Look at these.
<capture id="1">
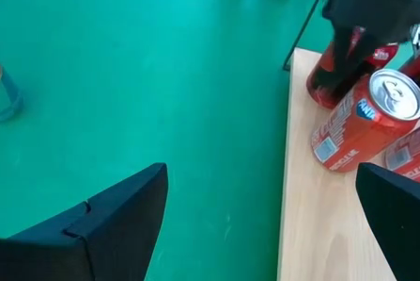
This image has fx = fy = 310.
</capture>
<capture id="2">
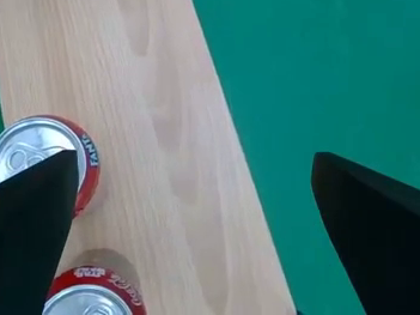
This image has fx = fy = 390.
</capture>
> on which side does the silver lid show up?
left
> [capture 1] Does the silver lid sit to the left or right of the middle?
right
